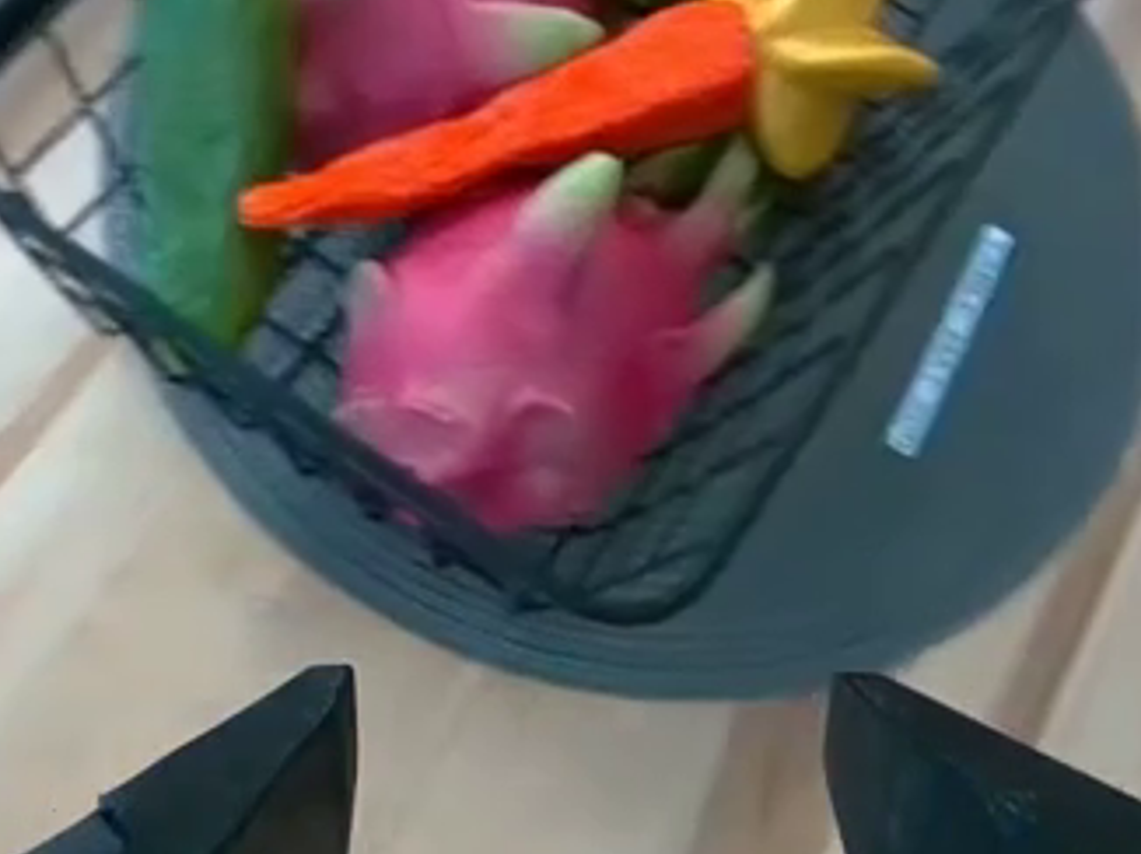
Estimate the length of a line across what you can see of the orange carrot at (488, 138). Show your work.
Real span ≈ 15.2 cm
Edge pixels: (242, 221), (754, 50)
Span in the image = √((754 - 242)² + (221 - 50)²) = 540 px
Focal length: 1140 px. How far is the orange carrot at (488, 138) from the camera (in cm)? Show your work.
Distance from the camera = focal length · real span / span in the image = 1140 · 15.2 / 540 = 32.1 cm
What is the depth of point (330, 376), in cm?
36.4
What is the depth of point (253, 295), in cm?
30.8
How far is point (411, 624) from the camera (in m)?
0.343
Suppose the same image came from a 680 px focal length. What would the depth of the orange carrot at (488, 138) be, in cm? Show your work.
Distance from the camera = focal length · real span / span in the image = 680 · 15.2 / 540 = 19.1 cm
